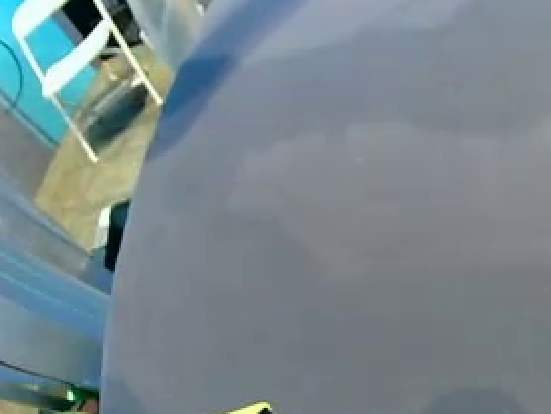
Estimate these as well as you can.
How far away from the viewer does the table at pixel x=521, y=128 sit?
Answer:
27.8 cm
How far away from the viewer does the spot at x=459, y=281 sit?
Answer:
24.4 cm
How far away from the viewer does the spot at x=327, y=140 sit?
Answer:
34.8 cm
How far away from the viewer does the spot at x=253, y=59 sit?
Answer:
45.6 cm
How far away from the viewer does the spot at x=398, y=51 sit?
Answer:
37.3 cm
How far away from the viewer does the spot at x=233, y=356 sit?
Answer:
28.9 cm
